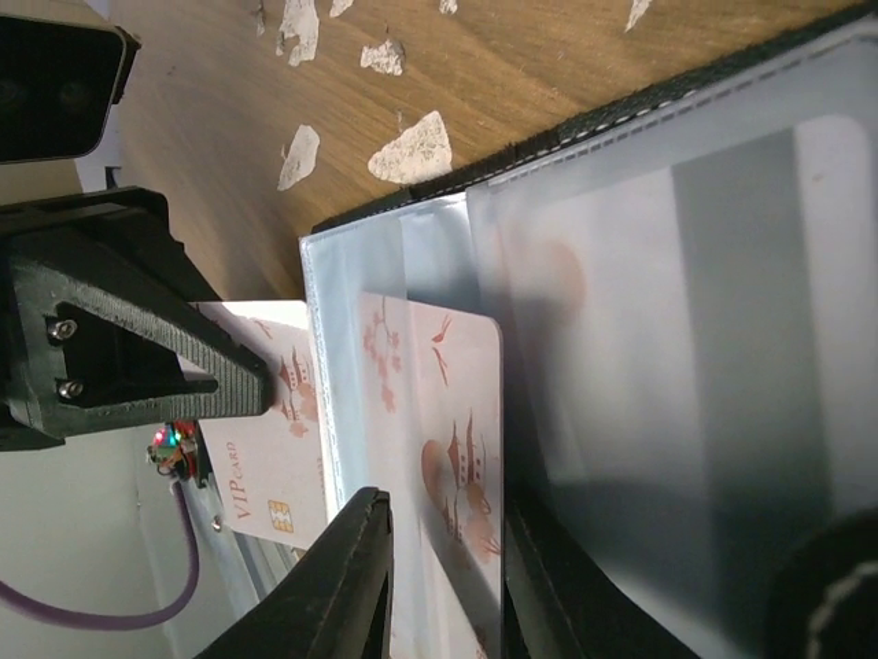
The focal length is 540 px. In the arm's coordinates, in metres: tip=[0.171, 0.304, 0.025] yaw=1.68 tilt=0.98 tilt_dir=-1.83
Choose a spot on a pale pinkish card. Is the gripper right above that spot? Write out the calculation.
Pale pinkish card: at (431, 357)
Spot straight below the gripper: (461, 509)
Offset right in the picture ~ -0.009 m
Offset up in the picture ~ 0.027 m
Picture right, in the arm's axes = (cos(yaw), sin(yaw)) = (cos(1.68), sin(1.68)) = (-0.109, 0.994)
Picture up, in the arm's axes = (-sin(yaw), cos(yaw)) = (-0.994, -0.109)
Move = offset right * picture right + offset up * picture up = -0.009 * (-0.109, 0.994) + 0.027 * (-0.994, -0.109) = (-0.026, -0.012) m
Goal = tip + move = (0.171, 0.304) + (-0.026, -0.012) = (0.145, 0.292) m
Distance to move = sqrt((-0.026)**2 + (-0.012)**2) = 0.029 m
Lined up (within 0.02 m)? 0.029 >= 0.02, so no
